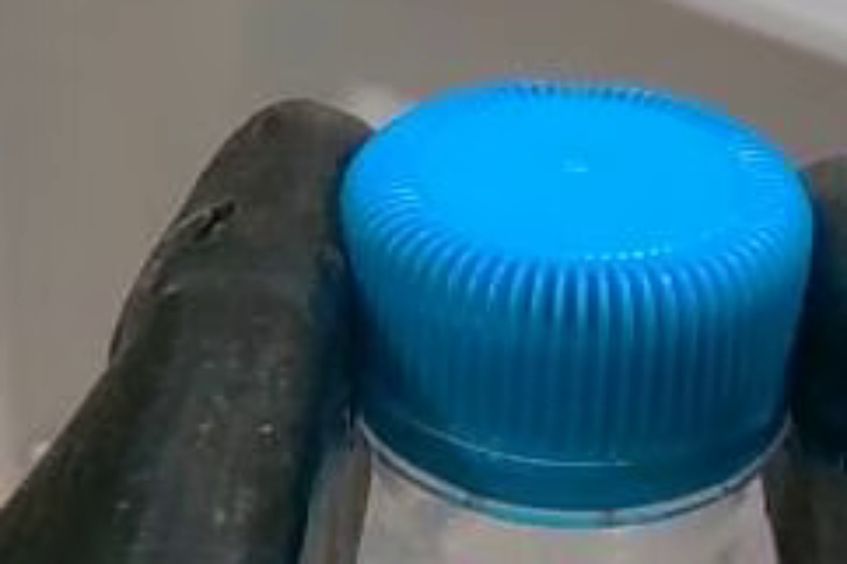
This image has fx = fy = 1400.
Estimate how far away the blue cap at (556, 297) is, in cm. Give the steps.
Actual span ≈ 2.5 cm
Endpoints: (358, 297), (799, 297)
Apparent span = 799 - 358 = 441 px
Distance = focal length × actual span / apparent span = 1400 × 2.5 / 441 = 7.9 cm
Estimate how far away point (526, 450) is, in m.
0.078
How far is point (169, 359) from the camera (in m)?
0.067
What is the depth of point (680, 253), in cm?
7.6
